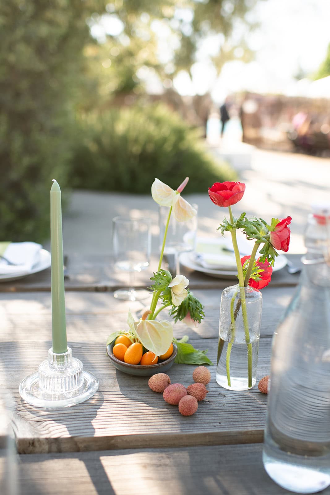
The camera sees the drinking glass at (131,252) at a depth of 147 centimeters.
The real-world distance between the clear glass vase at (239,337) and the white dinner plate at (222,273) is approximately 54 centimeters.
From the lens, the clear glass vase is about 104 centimeters away.
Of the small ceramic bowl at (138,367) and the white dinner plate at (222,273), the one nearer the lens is the small ceramic bowl.
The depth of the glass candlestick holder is 102 centimeters.
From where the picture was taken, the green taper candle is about 95 centimeters away.
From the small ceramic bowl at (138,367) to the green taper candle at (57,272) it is 21 centimeters.
